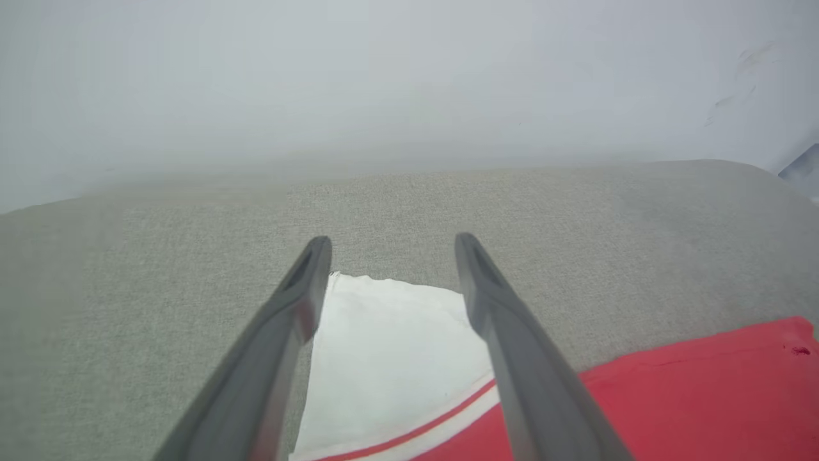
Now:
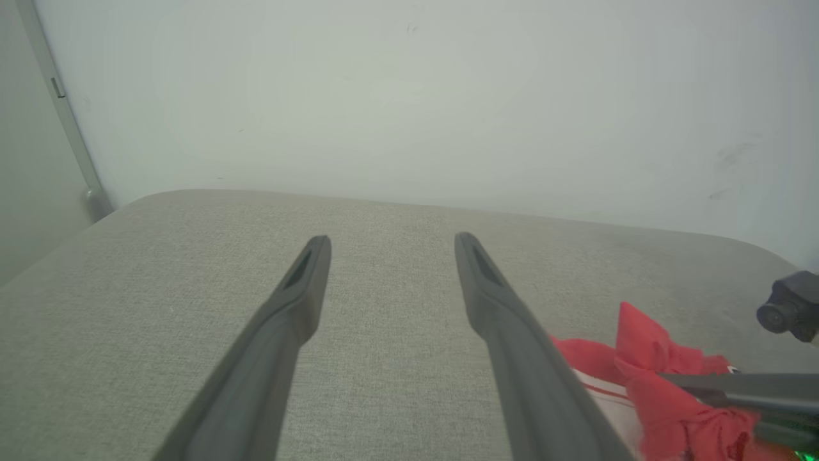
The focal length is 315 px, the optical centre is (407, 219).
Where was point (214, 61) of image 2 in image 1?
out of view
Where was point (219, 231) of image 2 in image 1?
[57, 332]
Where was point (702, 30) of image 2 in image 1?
out of view
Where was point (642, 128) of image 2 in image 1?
[664, 29]
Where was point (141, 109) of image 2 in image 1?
out of view
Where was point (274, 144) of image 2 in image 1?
[138, 100]
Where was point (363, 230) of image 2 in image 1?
hidden
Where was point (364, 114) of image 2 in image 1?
[269, 36]
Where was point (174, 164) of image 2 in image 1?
[0, 151]
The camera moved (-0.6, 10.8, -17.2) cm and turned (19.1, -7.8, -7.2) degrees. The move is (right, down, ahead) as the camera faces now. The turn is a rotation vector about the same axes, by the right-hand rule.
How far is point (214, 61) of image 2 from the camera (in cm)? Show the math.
In image 1: out of view, so can't triangulate
Depth by eye ≈ 56.9 cm
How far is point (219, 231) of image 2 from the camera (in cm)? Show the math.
In image 1: (57, 332)
Lens distortion: too large to triangulate
Depth by eye ≈ 38.3 cm
